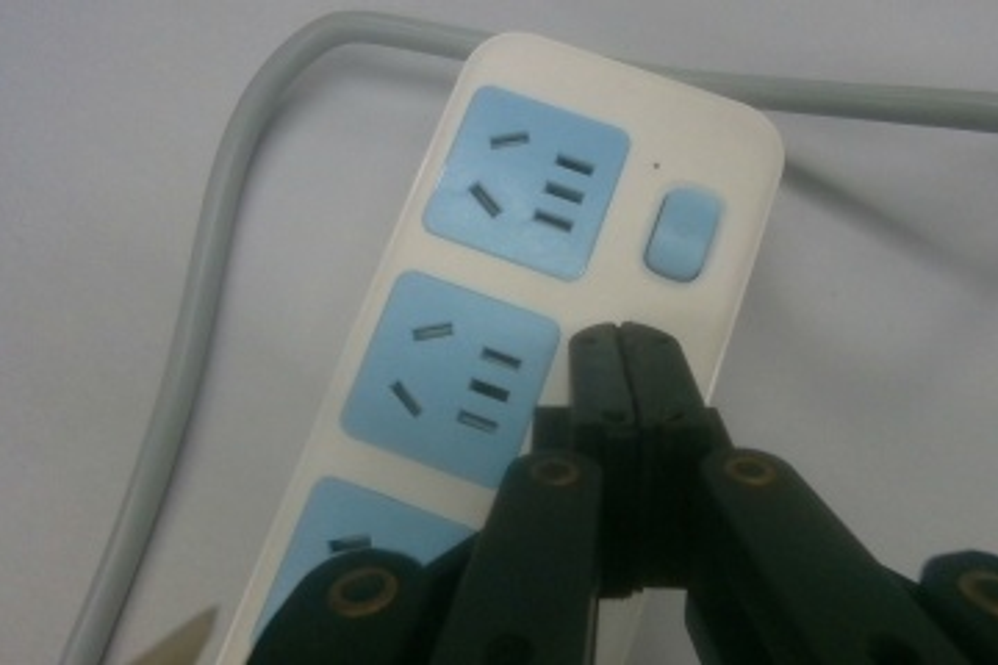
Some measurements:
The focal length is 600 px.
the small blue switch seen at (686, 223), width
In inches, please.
0.5 inches.
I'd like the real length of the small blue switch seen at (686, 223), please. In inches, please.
0.8 inches.
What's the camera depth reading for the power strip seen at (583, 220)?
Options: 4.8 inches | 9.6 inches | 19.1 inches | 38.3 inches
4.8 inches
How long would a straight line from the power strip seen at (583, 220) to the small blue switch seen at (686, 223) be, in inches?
0.8 inches.
